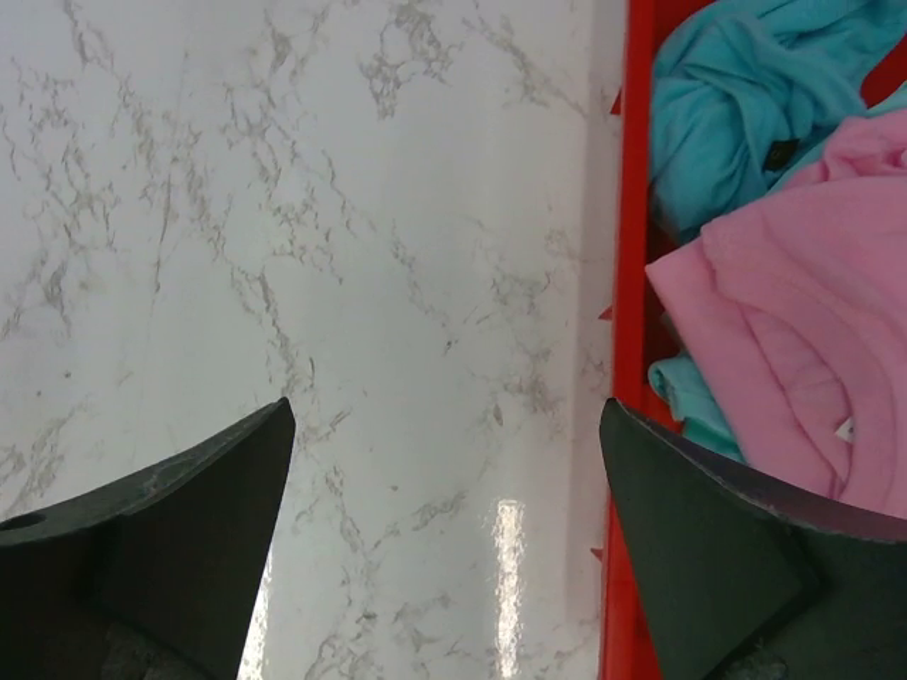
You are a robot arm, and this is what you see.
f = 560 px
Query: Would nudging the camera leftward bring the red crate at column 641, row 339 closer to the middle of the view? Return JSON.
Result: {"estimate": "no"}
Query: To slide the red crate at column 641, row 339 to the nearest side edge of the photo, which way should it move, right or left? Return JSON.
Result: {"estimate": "right"}
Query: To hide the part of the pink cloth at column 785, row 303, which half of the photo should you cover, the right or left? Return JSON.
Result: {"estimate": "right"}
